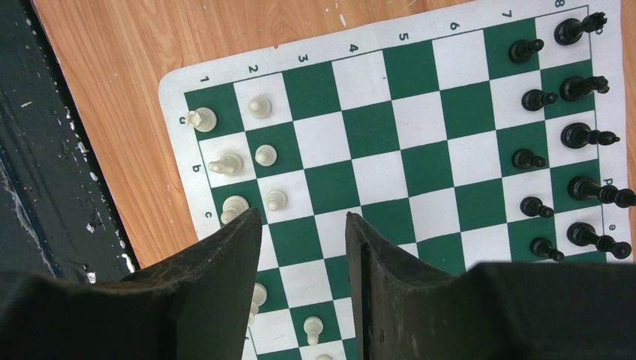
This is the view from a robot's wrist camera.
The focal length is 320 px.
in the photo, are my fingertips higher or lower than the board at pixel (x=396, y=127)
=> Lower.
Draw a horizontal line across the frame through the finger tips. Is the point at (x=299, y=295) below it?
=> Yes.
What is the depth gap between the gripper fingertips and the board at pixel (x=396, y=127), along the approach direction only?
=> Approx. 4.0 inches.
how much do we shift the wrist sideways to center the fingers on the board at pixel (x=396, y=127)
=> 2.6 inches right.
